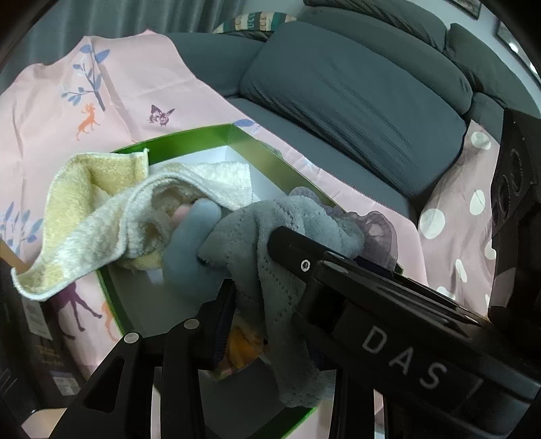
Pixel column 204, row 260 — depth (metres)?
0.129m
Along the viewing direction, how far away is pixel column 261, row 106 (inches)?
21.6in
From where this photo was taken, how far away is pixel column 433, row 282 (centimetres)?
30.6cm
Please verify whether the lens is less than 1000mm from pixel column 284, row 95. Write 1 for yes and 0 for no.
1
